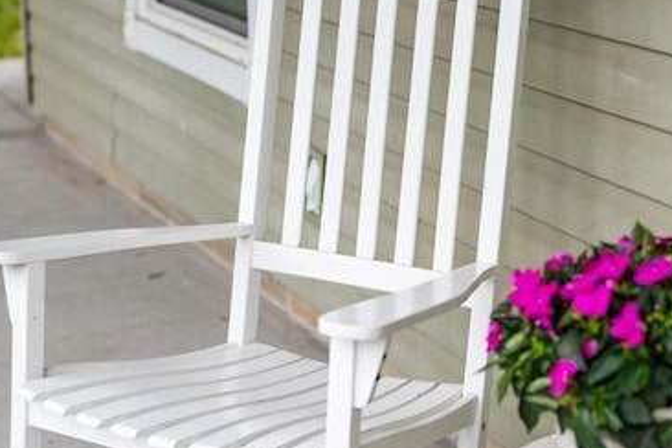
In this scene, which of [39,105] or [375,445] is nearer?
[375,445]

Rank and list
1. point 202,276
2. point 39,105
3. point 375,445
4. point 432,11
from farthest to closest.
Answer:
point 39,105, point 202,276, point 432,11, point 375,445

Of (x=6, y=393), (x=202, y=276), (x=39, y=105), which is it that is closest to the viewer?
(x=6, y=393)

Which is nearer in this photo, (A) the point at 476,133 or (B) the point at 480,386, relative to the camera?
(B) the point at 480,386

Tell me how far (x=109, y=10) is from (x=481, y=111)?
242 cm

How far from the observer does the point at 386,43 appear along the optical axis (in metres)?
2.57

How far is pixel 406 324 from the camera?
1.98 meters

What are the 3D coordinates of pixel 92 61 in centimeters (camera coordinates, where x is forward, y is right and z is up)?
(534, -84, 56)

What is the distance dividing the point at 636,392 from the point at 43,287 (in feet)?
3.37

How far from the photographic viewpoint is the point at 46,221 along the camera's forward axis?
484 centimetres

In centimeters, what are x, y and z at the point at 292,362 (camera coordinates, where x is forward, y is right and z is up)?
(253, -7, -23)

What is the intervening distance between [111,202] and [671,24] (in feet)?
9.73

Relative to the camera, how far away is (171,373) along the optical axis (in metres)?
2.42

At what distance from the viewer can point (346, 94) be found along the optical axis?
263cm

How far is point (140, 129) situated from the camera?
499cm

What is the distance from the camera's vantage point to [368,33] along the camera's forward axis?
11.2 feet

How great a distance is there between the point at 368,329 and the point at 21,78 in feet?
17.6

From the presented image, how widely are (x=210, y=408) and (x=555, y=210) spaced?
0.87 m

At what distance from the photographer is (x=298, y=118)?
2668 mm

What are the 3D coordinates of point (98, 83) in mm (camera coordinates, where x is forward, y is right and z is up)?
(5320, -817, 483)

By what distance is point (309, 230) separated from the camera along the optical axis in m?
3.88

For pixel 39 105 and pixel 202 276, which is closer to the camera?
pixel 202 276

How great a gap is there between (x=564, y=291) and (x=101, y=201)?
3.49 metres
